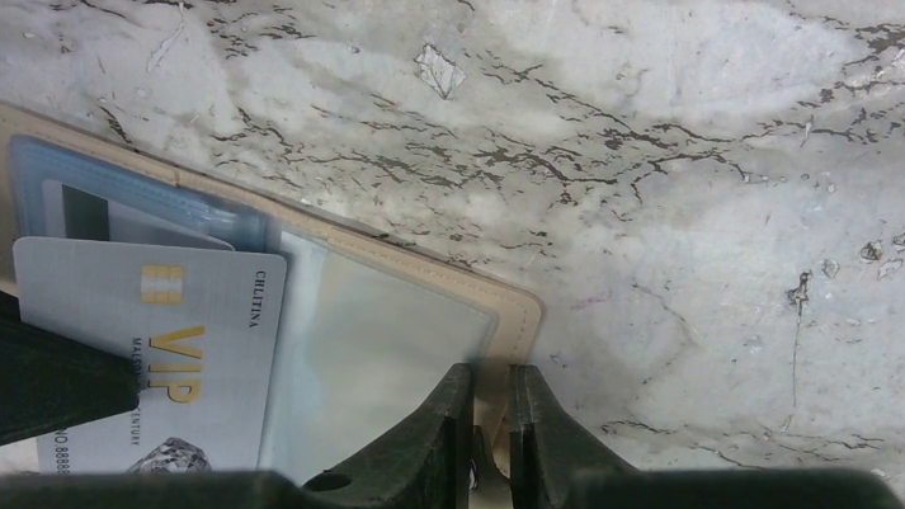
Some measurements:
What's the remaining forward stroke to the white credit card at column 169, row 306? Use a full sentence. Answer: Depth-wise, along the approach, the white credit card at column 169, row 306 lies in front of the fingers by 1.0 cm.
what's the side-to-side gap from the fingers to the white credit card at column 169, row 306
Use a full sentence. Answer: I need to move sideways to line up with the white credit card at column 169, row 306, and the move is 8.3 cm to the left.
